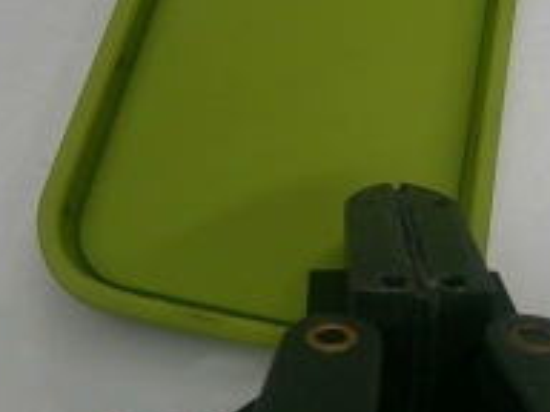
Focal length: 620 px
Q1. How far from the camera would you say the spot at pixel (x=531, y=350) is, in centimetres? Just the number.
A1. 7

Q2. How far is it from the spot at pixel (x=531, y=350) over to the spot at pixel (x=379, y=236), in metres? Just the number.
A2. 0.03

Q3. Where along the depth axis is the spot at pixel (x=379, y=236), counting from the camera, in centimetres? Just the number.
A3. 9

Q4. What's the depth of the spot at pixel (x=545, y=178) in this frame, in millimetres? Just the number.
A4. 122

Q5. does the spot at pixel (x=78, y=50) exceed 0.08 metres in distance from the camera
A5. yes

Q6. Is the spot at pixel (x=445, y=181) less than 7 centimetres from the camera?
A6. no

